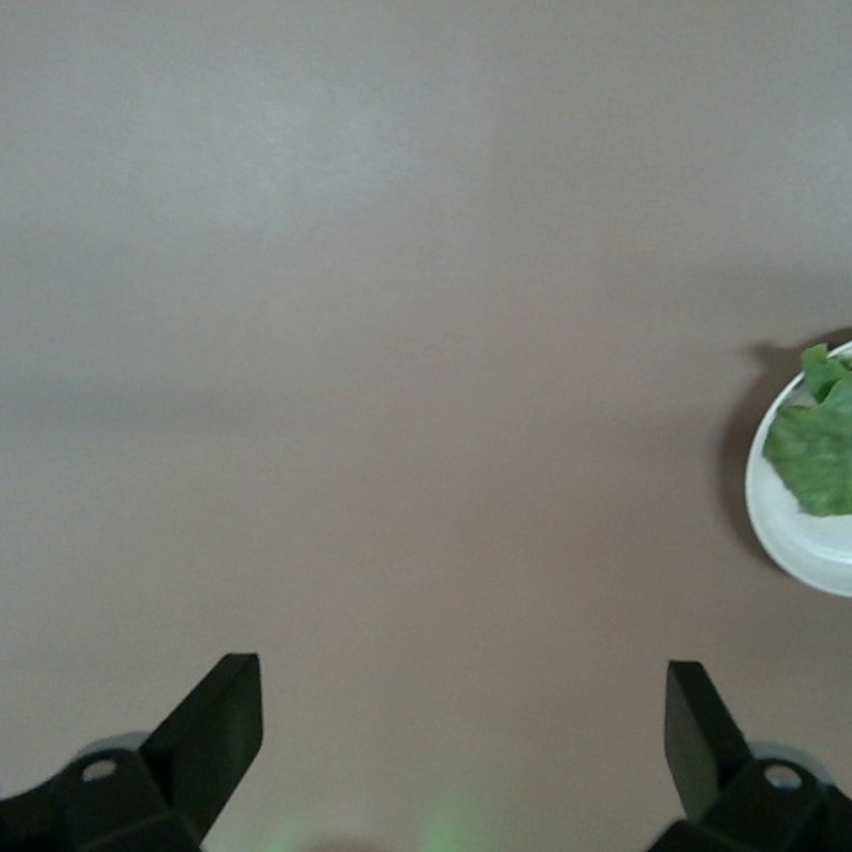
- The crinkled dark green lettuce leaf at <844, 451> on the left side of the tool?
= No.
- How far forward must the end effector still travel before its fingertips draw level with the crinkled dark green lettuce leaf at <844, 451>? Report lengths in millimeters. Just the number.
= 315
